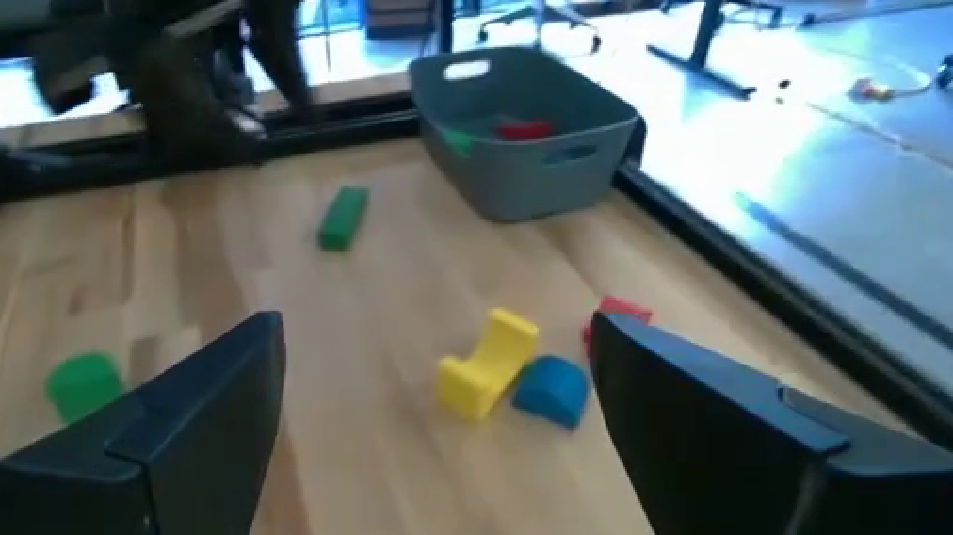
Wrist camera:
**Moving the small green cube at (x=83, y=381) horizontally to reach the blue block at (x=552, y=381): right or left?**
Right.

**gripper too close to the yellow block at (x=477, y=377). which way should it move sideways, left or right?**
Left.

